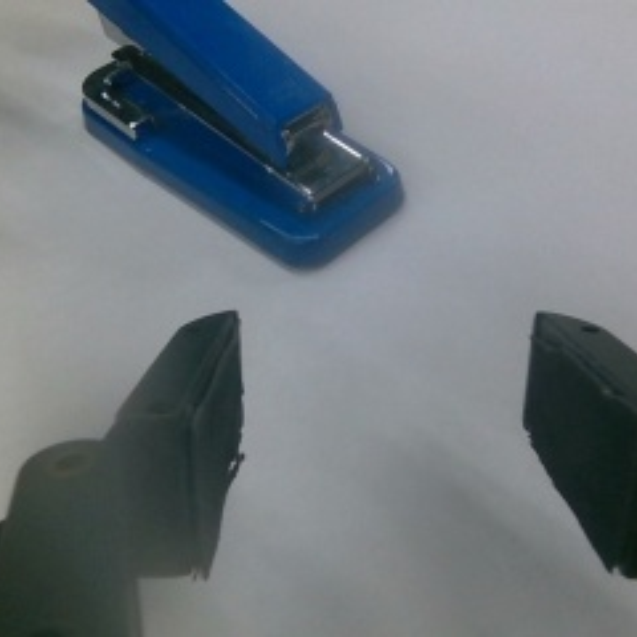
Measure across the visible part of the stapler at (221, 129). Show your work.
Real size ≈ 5.8 cm
Edge pixels: (173, 187), (285, 53)
Size in the image = sqrt((285 - 173)^2 + (187 - 53)^2) = 175 px
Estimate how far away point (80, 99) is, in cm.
24.3
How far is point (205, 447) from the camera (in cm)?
7.2
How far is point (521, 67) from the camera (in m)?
0.237
